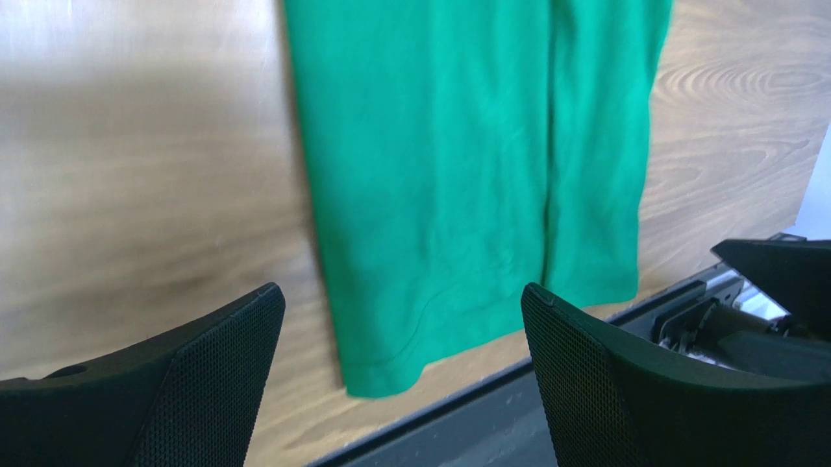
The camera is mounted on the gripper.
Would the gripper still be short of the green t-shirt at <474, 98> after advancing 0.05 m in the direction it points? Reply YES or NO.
YES
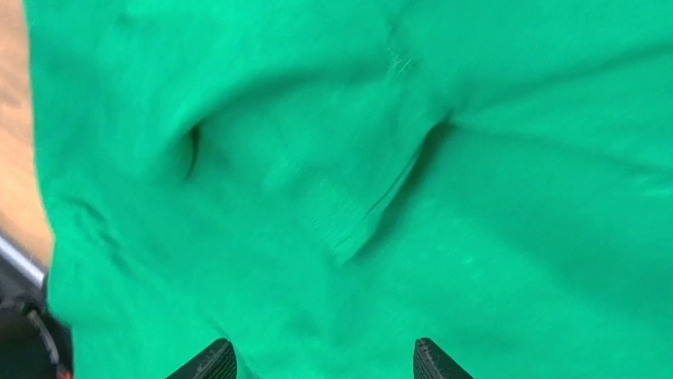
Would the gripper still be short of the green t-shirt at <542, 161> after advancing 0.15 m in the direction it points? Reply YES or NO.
NO
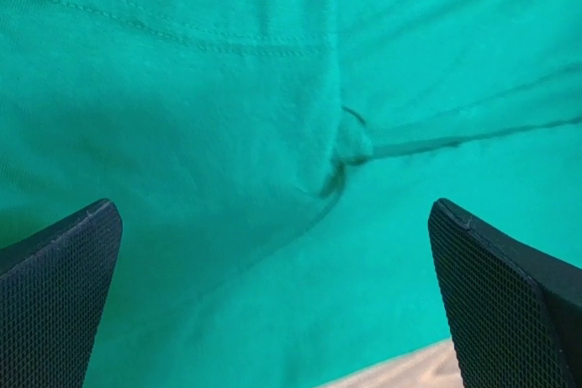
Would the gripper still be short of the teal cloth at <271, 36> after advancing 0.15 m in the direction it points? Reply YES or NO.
NO
